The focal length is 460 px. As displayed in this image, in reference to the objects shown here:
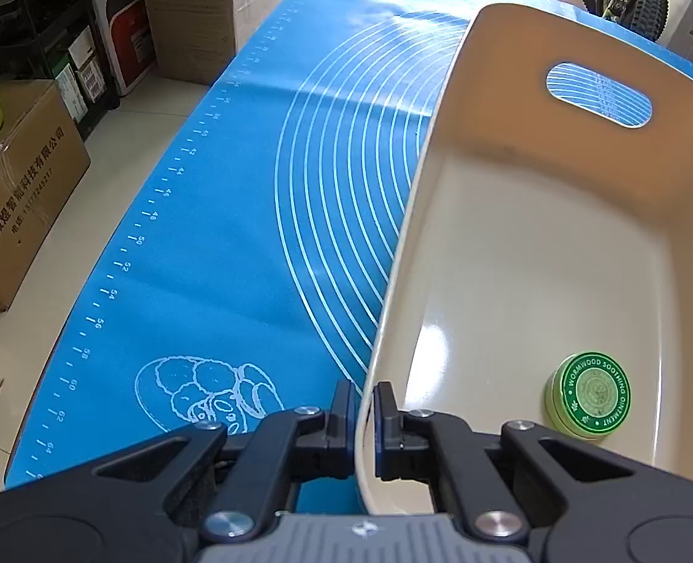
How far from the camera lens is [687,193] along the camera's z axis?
0.26 m

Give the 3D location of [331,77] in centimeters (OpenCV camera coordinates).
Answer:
(-1.4, -17.2, 36.0)

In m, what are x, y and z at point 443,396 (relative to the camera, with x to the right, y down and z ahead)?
(0.051, 0.061, 0.233)

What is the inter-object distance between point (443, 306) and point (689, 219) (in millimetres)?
201

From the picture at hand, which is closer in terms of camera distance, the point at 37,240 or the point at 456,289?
the point at 456,289

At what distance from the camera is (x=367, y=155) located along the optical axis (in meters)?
0.32

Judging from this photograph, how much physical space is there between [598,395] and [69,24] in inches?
41.73

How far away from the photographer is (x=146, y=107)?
986mm

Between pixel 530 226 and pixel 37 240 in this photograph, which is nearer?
pixel 530 226

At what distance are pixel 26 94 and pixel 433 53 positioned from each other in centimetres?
77.3

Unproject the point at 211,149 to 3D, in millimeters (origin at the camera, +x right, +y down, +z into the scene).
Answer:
(-98, -95, 313)

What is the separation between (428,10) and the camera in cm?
43.7

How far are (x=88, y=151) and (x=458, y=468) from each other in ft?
3.59

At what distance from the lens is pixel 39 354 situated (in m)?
0.68

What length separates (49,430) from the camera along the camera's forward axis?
20.9 cm

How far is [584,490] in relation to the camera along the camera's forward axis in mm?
60

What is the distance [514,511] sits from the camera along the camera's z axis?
59mm

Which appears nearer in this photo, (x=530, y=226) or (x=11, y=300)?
(x=530, y=226)

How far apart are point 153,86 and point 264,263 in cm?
100.7

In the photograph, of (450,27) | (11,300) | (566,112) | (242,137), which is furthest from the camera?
(11,300)

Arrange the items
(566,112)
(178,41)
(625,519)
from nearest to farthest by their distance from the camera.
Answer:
(625,519)
(566,112)
(178,41)

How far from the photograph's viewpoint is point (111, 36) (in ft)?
2.81

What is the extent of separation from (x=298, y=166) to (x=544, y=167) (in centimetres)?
18.1
